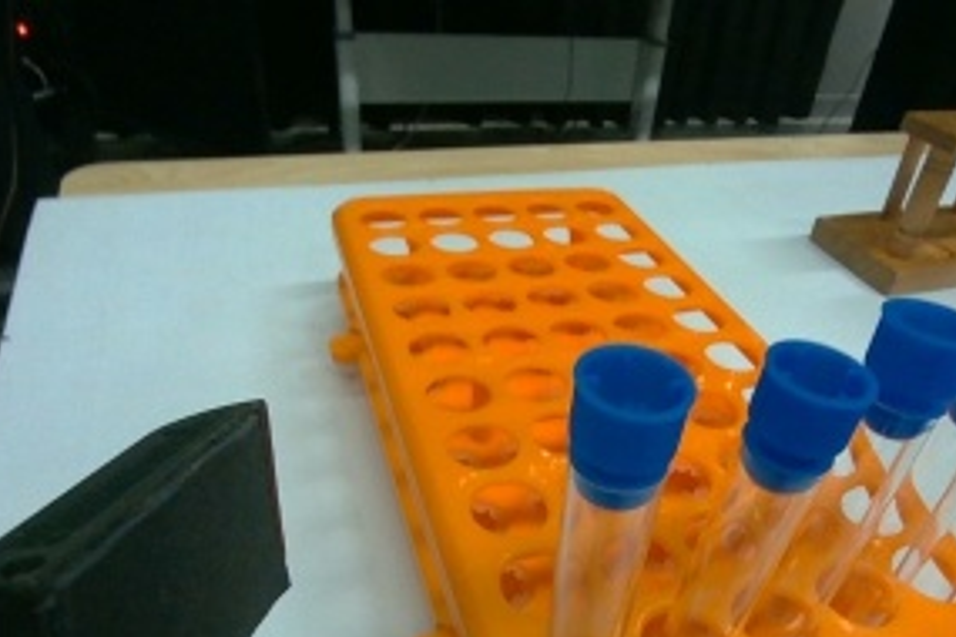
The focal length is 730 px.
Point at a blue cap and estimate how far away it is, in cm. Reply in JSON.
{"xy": [632, 390], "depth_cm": 9.9}
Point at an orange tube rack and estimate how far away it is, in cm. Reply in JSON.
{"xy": [494, 279], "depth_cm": 25.5}
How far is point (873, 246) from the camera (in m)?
0.396
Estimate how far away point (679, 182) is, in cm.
47.8
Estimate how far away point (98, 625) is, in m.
0.058
